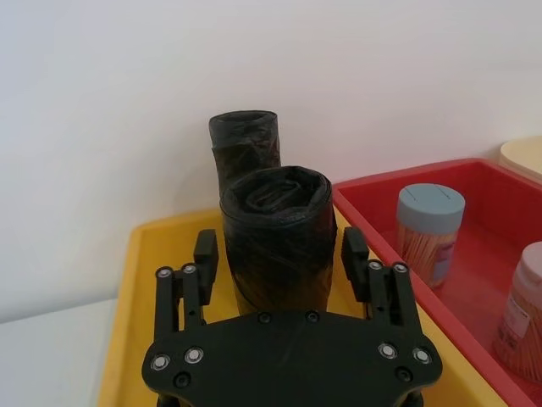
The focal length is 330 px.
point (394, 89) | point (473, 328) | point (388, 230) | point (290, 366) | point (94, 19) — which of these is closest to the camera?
point (290, 366)

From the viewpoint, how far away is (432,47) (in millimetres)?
298

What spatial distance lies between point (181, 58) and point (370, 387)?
235 mm

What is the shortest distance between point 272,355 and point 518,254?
328 millimetres

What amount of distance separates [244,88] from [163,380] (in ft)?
0.722

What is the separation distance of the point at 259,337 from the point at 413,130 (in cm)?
29.0

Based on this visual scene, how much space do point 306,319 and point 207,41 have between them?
0.691 ft

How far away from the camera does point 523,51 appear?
327 mm

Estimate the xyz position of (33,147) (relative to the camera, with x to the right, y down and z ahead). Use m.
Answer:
(-0.172, -0.041, 0.240)

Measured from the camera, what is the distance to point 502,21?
0.304 metres

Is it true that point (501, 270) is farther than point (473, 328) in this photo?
Yes

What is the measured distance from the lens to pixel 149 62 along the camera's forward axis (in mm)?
236

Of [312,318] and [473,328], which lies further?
[473,328]

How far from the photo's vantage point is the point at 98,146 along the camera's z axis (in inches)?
9.92

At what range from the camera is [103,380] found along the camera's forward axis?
0.167 meters

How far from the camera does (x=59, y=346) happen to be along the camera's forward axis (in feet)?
0.906

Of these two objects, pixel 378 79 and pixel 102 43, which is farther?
pixel 378 79

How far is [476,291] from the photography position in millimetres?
295

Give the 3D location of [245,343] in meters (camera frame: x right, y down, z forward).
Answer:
(-0.008, 0.046, 0.111)

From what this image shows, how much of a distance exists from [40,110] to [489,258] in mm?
405

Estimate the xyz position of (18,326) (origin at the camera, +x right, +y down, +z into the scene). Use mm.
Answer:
(-225, 108, 294)

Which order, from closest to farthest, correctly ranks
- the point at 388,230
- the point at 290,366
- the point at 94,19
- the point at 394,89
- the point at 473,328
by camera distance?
the point at 290,366, the point at 94,19, the point at 473,328, the point at 394,89, the point at 388,230

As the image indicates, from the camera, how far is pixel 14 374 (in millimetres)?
255
